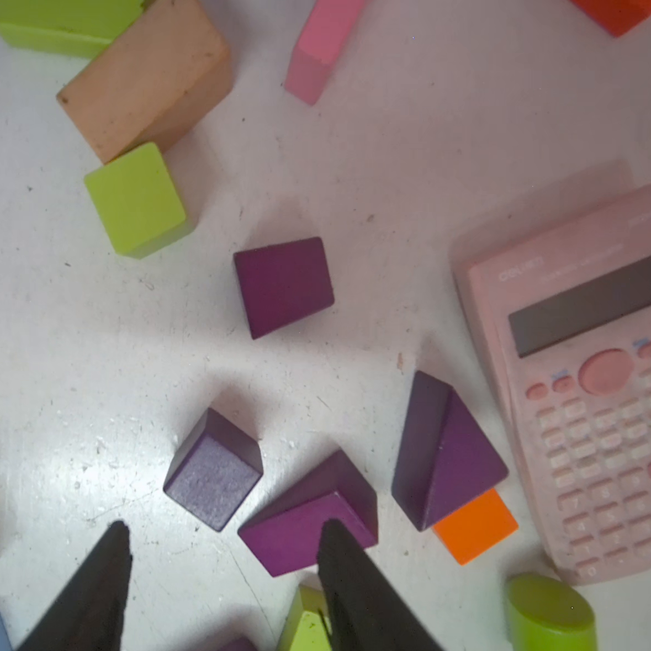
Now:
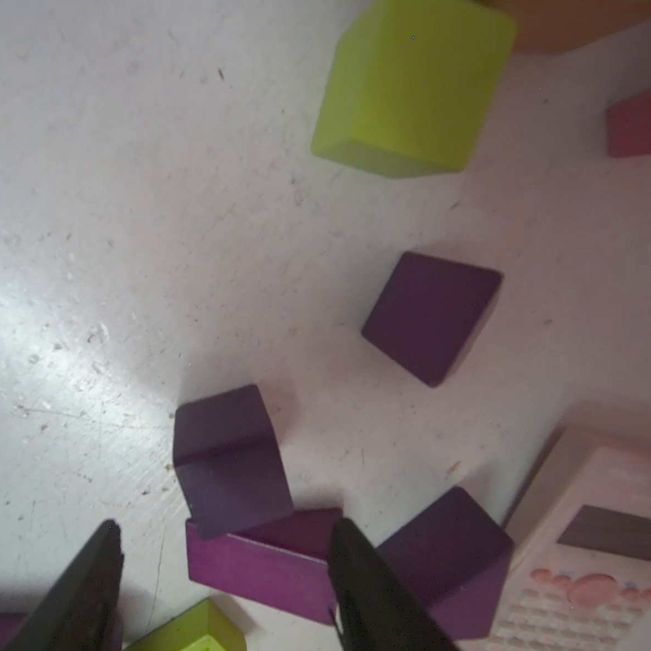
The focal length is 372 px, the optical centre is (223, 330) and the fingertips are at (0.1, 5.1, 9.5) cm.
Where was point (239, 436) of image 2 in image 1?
[190, 448]
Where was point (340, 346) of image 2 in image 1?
[243, 343]
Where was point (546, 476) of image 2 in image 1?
[470, 314]
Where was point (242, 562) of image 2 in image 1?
[287, 536]
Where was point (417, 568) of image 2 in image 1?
[419, 456]
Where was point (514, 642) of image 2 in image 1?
[583, 463]
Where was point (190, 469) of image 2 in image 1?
[174, 488]
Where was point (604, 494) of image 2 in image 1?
[515, 296]
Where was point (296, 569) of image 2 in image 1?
[319, 514]
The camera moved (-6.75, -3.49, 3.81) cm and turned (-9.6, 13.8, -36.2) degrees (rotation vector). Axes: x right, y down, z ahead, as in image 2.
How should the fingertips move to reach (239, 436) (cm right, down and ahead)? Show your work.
In image 1: (190, 448)
Lens distortion: small
With the camera's turn undone = (190, 448) rotated by (9.6, -13.8, 36.2) degrees = (56, 320)
Shift in x = 56 - 239 = -183 px
Pixels from centre = 56 - 223 = -167 px
Depth = (focal length * move right - pixels from centre * move ahead) / shift = (372 * (-6.75) - (-167) * 3.81) / (-183) = (-2511 - (-636.27)) / (-183) = -1874.73 / (-183) = 10.2 cm
Right of the camera ≈ 0.4 cm
Down from the camera ≈ 2.7 cm
From the fingertips = (right, down, depth) - fingertips = (0.4, 2.7, 10.2) - (0.1, 5.1, 9.5) = (0.3, -2.4, 0.7) cm
Between the fingers? no
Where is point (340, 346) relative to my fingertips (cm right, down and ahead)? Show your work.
In image 1: (243, 343)
Lens distortion: small
With the camera's turn undone = (243, 343) rotated by (9.6, -13.8, 36.2) degrees = (166, 265)
Shift in x = 166 - 340 = -174 px
Pixels from centre = 166 - 223 = -57 px
Depth = (focal length * move right - pixels from centre * move ahead) / shift = (372 * (-6.75) - (-57) * 3.81) / (-174) = (-2511 - (-217.17)) / (-174) = -2293.83 / (-174) = 13.2 cm
Right of the camera = (x - centre x) * depth / focal length = (340 - 223) * 13.2 / 372 = 4.2 cm
Down from the camera = (y - centre y) * depth / focal length = (346 - 330) * 13.2 / 372 = 0.6 cm
From the fingertips = (right, down, depth) - fingertips = (4.2, 0.6, 13.2) - (0.1, 5.1, 9.5) = (4.1, -4.5, 3.7) cm
Between the fingers? no
